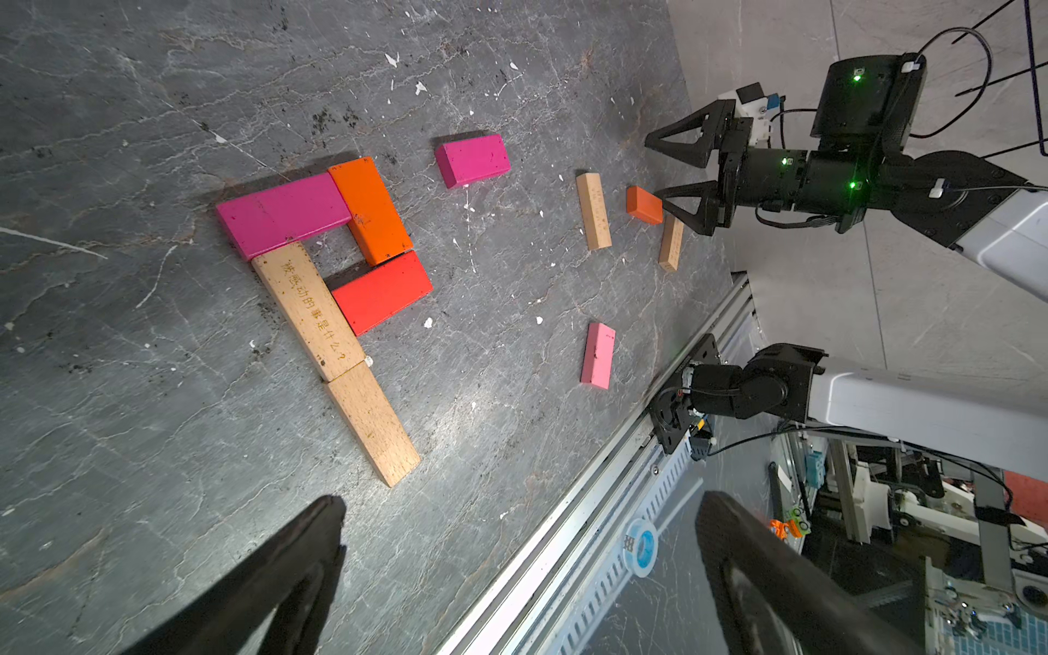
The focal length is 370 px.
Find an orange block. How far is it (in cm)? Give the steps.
Pixel: (376, 226)
Edge pixels: (352, 217), (391, 199)
Span in the image = √((391 - 352)² + (217 - 199)²) = 43 px
True span ≈ 2.7 cm
Depth = focal length × true span / span in the image = 370 × 2.7 / 43 = 23.2 cm
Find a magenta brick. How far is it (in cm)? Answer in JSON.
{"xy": [471, 160], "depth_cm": 28.7}
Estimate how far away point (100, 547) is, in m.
0.16
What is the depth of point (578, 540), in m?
0.36
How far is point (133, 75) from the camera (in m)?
0.18
